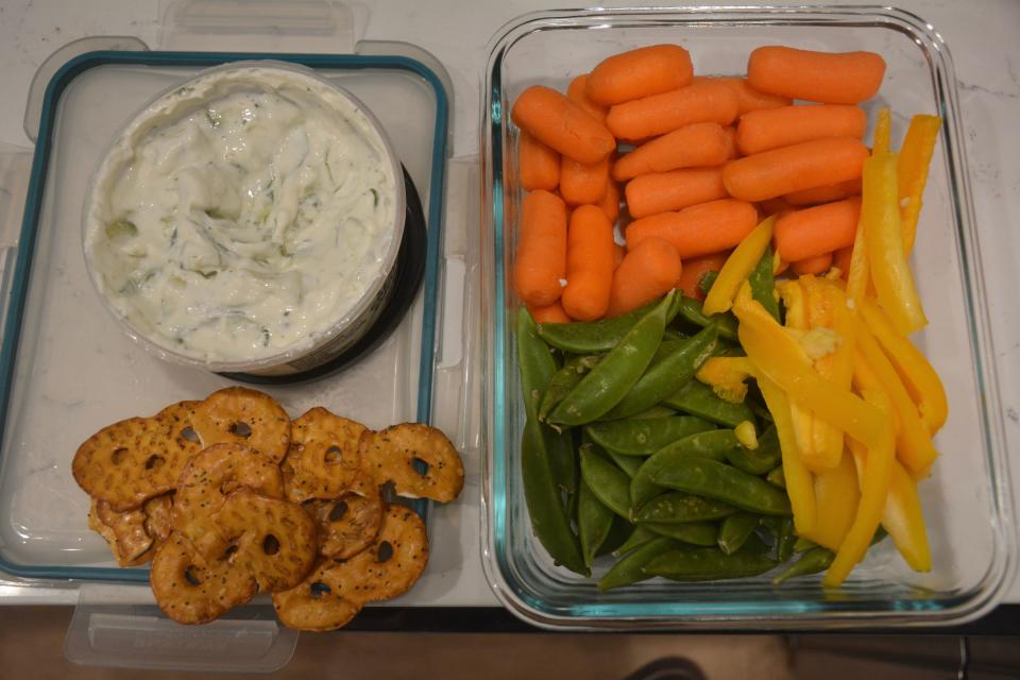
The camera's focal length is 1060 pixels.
Estimate the actual length of the green snap pea at [542, 454]. Use centimeters. Use a full sentence.
Along its longest axis, the green snap pea at [542, 454] measures 9.2 cm.
Estimate the actual length of the orange baby carrot at [795, 168]. Use centimeters. Use a full sentence.
Along its longest axis, the orange baby carrot at [795, 168] measures 5.5 cm.
Estimate the actual length of the baby carrot at [816, 74]. Use centimeters. Use a full sentence.
Along its longest axis, the baby carrot at [816, 74] measures 5.2 cm.
How wide is the green snap pea at [542, 454], so I know how far to open the claw, in centimeters? Use a full sentence.
The real width of the green snap pea at [542, 454] is roughly 1.9 cm.
will need to grip the orange baby carrot at [795, 168], how wide is it
Use centimeters. Use a full sentence.
In reality, the orange baby carrot at [795, 168] is 1.7 cm wide.
how wide would u say the baby carrot at [816, 74] is
Use centimeters. Use a full sentence.
The breadth of the baby carrot at [816, 74] is about 1.9 cm.
Width across the white creamy dip at [244, 215], please. Use centimeters. Use a full sentence.
Measured across, the white creamy dip at [244, 215] comes to 10.9 cm.
What's the length of the vector from the white creamy dip at [244, 215] to the sliced yellow pepper at [868, 492], in centimeters? Use a full sentence.
The straight-line distance between the white creamy dip at [244, 215] and the sliced yellow pepper at [868, 492] is 25.0 cm.
